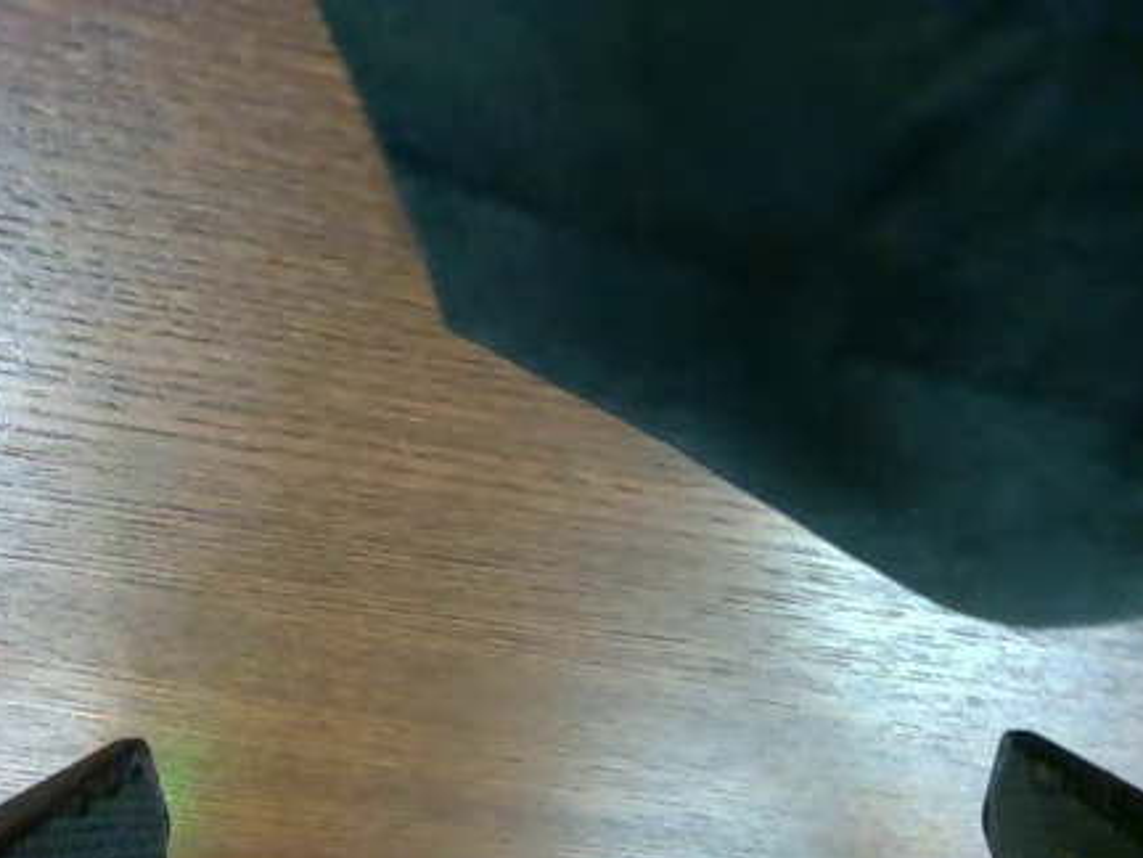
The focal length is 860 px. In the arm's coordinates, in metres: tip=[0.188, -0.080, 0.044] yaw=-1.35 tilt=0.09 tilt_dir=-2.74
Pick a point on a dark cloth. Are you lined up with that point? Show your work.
Dark cloth: at (969, 255)
Spot straight below the gripper: (573, 506)
Offset right in the image ≈ 0.056 m
Offset up in the image ≈ 0.043 m
Image right, in the arm's axes = (cos(yaw), sin(yaw)) = (cos(-1.35), sin(-1.35)) = (0.219, -0.976)
Image up, in the arm's axes = (-sin(yaw), cos(yaw)) = (0.976, 0.219)
Move = offset right × image right + offset up × image up = 0.056 × (0.219, -0.976) + 0.043 × (0.976, 0.219) = (0.054, -0.045) m
Target = tip + move = (0.188, -0.080) + (0.054, -0.045) = (0.242, -0.125) m
Length of the move = √(0.054² + (-0.045)²) = 0.070 m
Lined up (within 0.02 m)? 0.070 ≥ 0.02, so no
